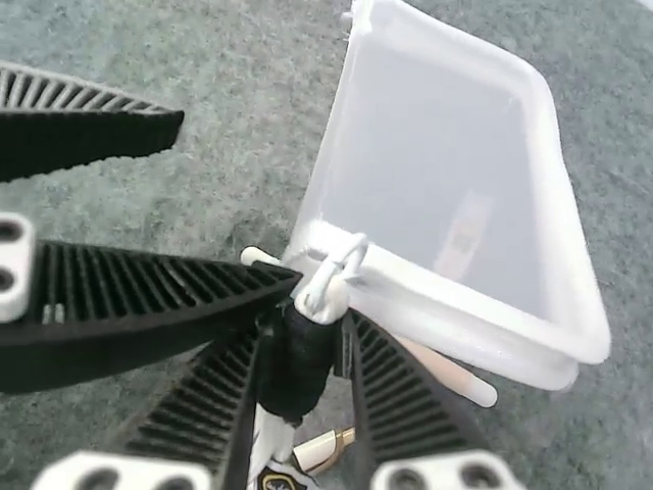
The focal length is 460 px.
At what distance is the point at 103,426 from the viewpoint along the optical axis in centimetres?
20.6

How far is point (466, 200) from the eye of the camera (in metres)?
0.26

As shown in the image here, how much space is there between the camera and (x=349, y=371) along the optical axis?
4.63 inches

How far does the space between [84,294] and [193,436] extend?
3.6 cm

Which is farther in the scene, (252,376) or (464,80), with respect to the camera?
(464,80)

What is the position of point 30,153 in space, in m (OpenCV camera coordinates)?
(-0.084, -0.025, 0.127)

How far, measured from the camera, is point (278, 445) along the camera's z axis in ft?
0.46

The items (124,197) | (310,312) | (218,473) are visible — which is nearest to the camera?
(218,473)

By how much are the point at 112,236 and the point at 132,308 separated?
0.526 ft

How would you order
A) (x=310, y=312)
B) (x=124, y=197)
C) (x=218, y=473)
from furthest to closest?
(x=124, y=197)
(x=310, y=312)
(x=218, y=473)

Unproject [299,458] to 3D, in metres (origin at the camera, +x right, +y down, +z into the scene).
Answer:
(-0.016, 0.094, 0.204)

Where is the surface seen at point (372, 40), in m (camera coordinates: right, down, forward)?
(0.024, -0.131, 0.295)

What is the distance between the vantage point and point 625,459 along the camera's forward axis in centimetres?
22.5

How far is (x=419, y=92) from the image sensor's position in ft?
0.94

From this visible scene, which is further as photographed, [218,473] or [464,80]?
[464,80]

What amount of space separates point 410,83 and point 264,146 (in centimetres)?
10.2

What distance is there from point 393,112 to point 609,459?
0.22 metres

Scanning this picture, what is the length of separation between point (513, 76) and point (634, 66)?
109mm

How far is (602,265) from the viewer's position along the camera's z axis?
26.3 cm

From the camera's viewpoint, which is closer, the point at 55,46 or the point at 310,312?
the point at 310,312

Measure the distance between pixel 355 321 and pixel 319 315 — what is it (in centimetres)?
1.1

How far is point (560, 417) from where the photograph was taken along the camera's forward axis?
229mm

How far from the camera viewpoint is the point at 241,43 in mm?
289
